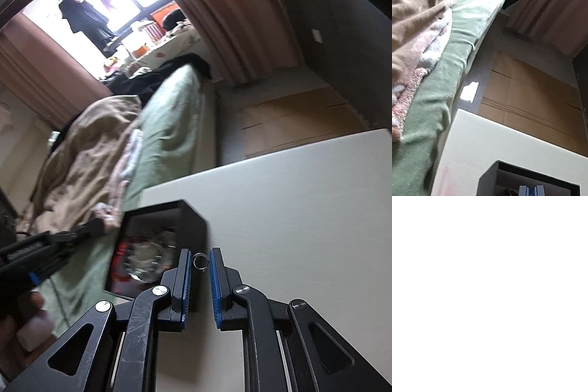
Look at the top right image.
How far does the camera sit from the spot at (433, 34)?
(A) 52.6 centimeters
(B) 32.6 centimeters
B
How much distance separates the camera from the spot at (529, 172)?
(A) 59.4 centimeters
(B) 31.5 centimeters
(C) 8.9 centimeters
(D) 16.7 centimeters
D
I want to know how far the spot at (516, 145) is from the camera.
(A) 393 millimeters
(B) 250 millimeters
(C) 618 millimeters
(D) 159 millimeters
B
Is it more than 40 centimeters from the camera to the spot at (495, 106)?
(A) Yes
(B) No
A
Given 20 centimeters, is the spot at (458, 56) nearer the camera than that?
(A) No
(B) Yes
A
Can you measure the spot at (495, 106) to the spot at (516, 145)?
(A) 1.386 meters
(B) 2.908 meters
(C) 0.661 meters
C
